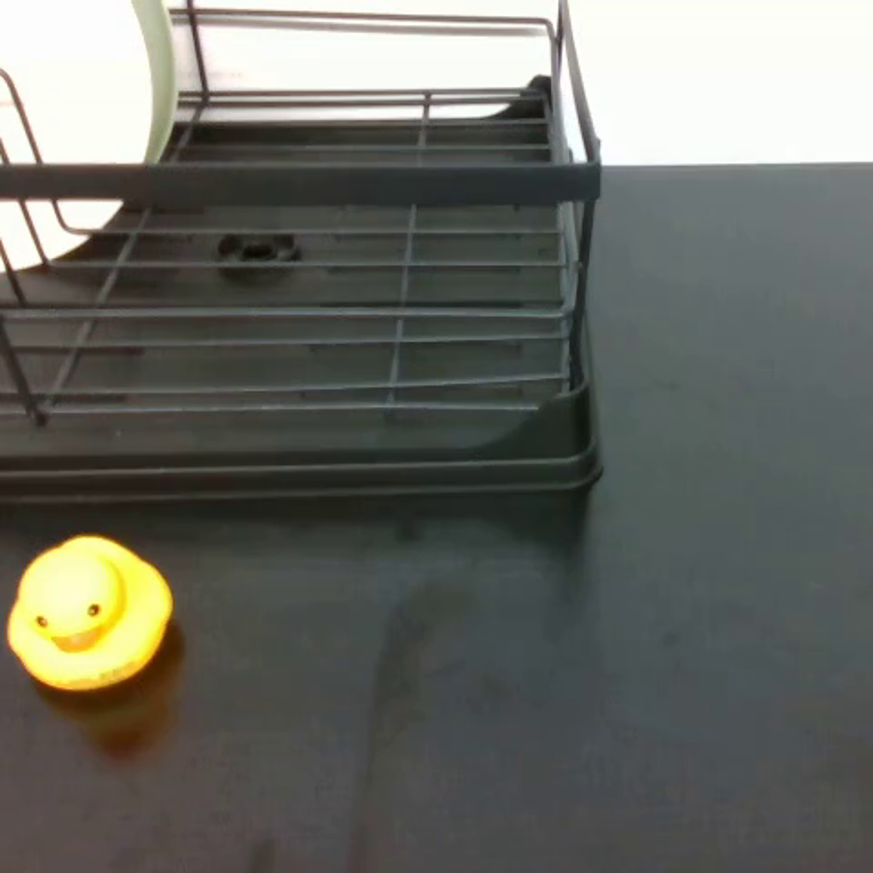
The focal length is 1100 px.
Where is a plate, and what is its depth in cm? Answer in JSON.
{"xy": [91, 62], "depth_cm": 47.9}
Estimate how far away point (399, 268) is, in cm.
54.0
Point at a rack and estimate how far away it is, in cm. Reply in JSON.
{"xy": [333, 301], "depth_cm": 51.7}
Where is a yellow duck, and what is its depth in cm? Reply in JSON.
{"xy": [91, 613], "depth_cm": 34.8}
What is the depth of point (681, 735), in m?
0.350
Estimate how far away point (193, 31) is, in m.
0.648
